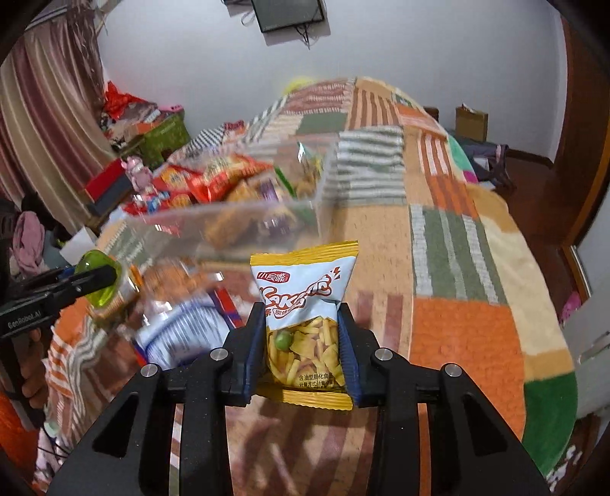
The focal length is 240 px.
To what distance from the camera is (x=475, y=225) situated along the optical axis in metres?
0.221

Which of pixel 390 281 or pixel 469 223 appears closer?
pixel 390 281

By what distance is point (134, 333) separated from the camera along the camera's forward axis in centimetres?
20.9

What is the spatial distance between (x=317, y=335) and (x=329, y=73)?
1616 millimetres

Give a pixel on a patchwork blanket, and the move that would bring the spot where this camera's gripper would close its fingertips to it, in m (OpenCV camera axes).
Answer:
(458, 267), offset (0.149, -0.023, 0.056)

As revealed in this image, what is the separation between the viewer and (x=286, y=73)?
1225 mm

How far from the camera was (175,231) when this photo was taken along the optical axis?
238 mm

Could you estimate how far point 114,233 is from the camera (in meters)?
0.399

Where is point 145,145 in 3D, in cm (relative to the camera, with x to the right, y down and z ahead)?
(-106.2, -74.9, 126.5)

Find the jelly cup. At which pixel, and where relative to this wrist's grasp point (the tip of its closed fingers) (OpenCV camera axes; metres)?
(97, 261), offset (-0.166, -0.030, 0.012)

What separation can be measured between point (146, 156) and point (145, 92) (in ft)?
2.362

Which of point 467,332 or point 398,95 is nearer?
point 467,332

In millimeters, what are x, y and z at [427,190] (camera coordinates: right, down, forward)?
(166, -80, 264)

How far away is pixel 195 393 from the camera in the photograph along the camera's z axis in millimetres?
55

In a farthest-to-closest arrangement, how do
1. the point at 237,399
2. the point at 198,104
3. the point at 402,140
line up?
the point at 198,104 → the point at 402,140 → the point at 237,399

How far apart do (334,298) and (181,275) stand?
0.511ft

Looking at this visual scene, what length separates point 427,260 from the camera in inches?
7.68

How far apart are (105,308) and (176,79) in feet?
6.395

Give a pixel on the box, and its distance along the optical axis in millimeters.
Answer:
(229, 213), 201 millimeters

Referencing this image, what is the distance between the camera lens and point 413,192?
26.6 cm
